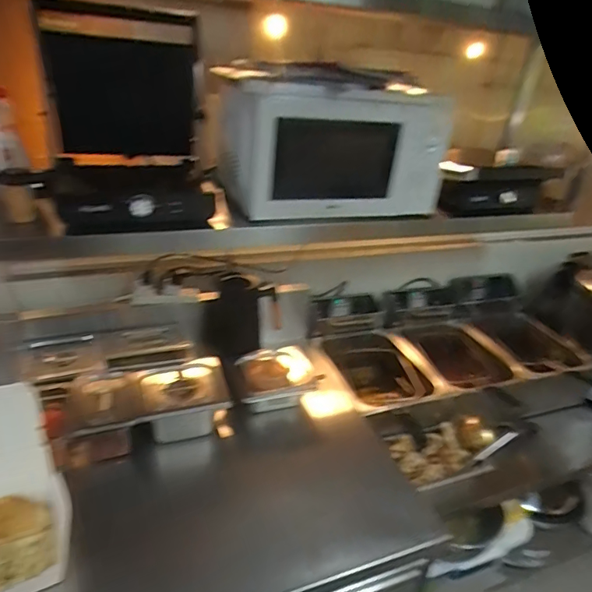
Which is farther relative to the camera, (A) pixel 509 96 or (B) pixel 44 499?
(A) pixel 509 96

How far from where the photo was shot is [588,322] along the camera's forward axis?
1.45 m

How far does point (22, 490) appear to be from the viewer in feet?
2.43

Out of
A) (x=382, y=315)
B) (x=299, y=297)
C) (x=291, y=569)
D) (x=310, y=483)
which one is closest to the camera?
(x=291, y=569)

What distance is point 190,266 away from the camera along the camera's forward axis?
1.18 meters

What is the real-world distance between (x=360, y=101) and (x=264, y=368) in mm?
593

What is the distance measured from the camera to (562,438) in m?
1.37

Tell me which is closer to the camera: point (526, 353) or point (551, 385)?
point (551, 385)

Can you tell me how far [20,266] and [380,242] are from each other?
0.93 metres

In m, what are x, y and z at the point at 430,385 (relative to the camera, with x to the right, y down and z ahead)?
(0.354, 0.237, 1.235)

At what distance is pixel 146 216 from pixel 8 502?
1.668 ft

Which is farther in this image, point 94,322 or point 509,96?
point 509,96

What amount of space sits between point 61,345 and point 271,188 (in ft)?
1.96

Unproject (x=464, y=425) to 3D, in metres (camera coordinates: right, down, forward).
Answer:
(0.418, 0.322, 1.162)

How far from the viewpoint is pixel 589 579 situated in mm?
1748

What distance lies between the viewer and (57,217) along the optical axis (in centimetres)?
83.3

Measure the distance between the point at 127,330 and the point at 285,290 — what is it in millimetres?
401

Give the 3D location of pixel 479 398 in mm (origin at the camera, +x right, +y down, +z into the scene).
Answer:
(498, 278, 1272)

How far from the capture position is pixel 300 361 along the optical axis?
1.13m

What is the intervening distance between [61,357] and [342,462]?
665 mm

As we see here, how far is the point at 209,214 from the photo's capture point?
88.1 cm

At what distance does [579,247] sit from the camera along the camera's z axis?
1813 millimetres

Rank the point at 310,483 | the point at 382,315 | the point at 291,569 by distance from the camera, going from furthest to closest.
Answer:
the point at 382,315, the point at 310,483, the point at 291,569
